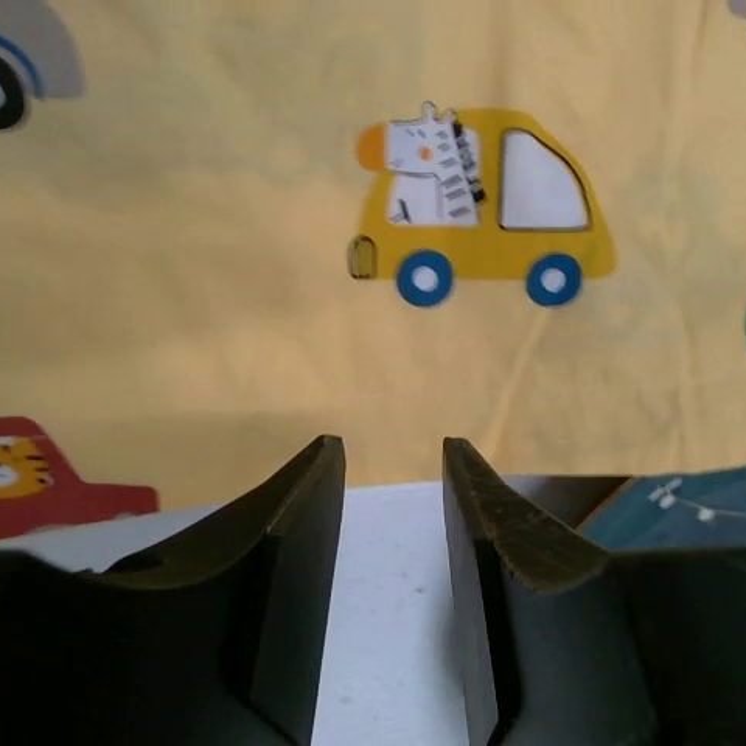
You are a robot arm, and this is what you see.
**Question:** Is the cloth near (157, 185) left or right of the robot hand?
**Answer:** Going by the photo, left.

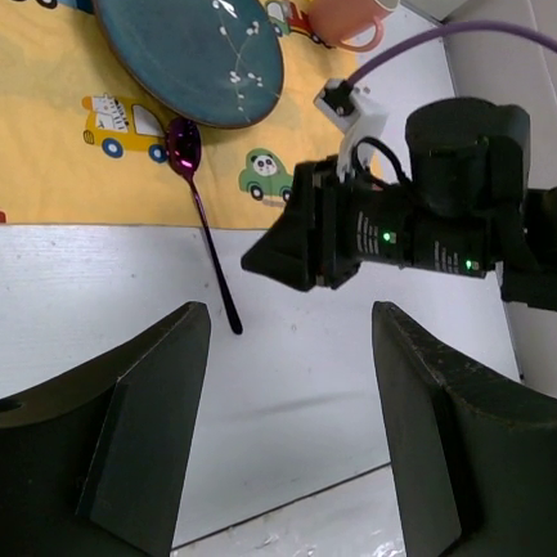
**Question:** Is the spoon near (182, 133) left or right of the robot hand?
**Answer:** Going by the photo, left.

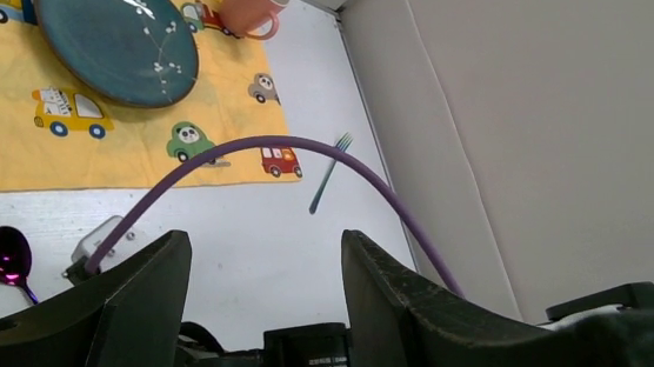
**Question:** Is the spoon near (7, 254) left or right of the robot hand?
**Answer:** Going by the photo, left.

